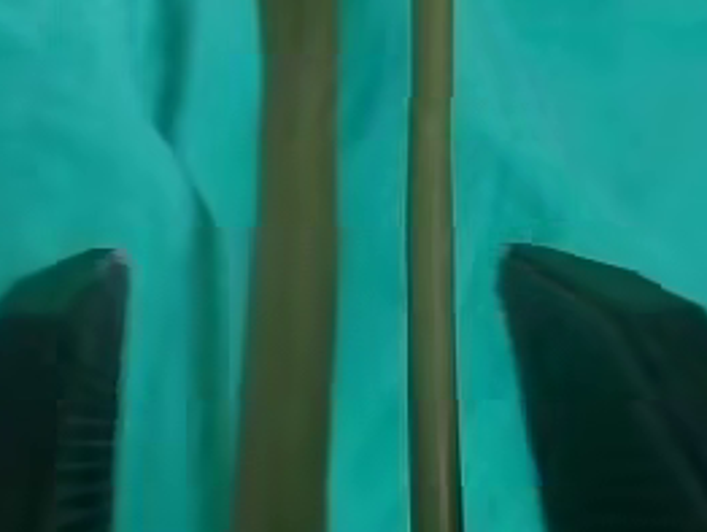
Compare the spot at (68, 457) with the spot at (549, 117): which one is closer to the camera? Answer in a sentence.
Of the spot at (68, 457) and the spot at (549, 117), nearest the camera position is the spot at (68, 457).
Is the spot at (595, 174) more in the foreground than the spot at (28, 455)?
no
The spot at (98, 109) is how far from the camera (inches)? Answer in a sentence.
From the viewpoint of this photo, the spot at (98, 109) is 5.9 inches away.
